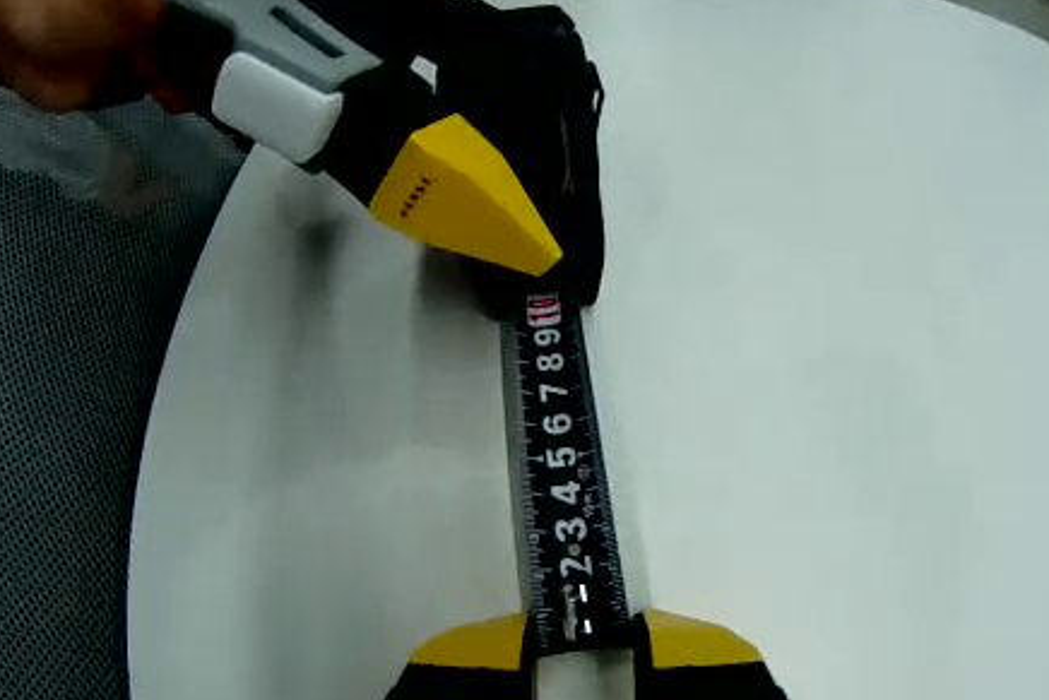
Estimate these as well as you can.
**Work out how far the tape measure is from the camera's viewpoint. (Unit: cm)**
The depth is 12.4 cm.

**What does the tape measure measure across? (Unit: cm)**
2.3 cm, roughly.

